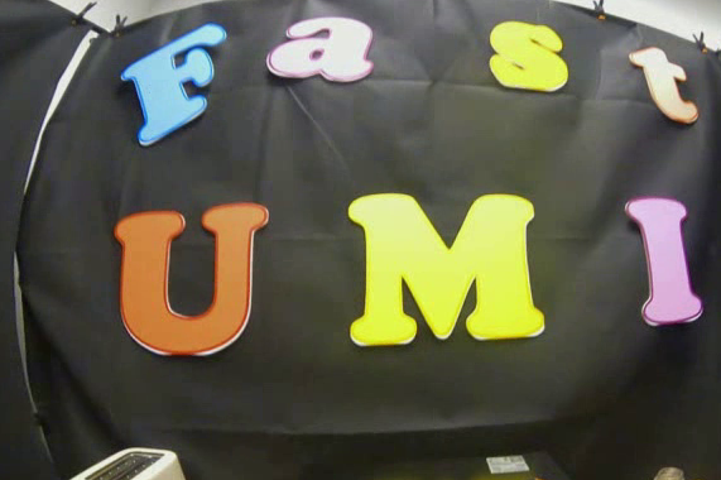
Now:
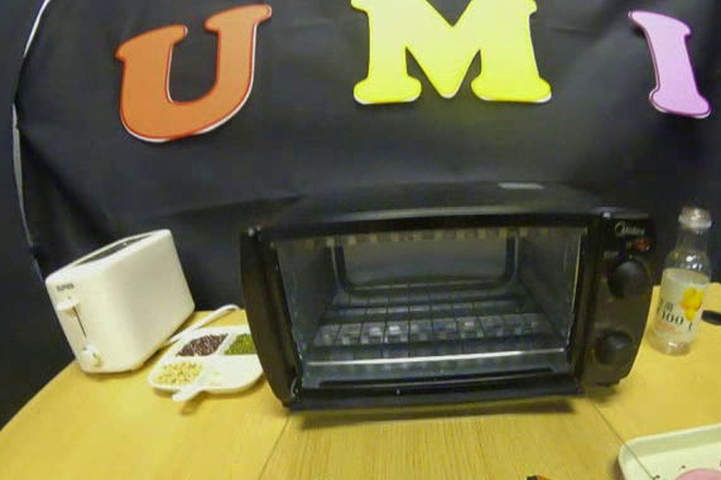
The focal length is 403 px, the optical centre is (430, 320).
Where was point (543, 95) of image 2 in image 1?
[537, 327]
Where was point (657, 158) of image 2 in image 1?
[647, 372]
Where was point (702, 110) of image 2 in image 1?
[694, 312]
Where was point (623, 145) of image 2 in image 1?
[613, 371]
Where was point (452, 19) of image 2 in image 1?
[449, 238]
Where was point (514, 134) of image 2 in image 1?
[507, 371]
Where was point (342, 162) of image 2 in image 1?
[340, 401]
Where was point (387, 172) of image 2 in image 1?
[383, 413]
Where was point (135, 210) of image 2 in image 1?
[140, 417]
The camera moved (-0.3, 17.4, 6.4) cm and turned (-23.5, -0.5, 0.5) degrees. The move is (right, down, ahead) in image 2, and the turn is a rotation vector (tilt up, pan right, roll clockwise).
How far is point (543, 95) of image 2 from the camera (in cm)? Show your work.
Same point in image 1: (537, 327)
Lens distortion: too large to triangulate
Estimated depth ≈ 58.7 cm
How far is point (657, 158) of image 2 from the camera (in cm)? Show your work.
Same point in image 1: (647, 372)
Lens distortion: too large to triangulate
Estimated depth ≈ 63.5 cm
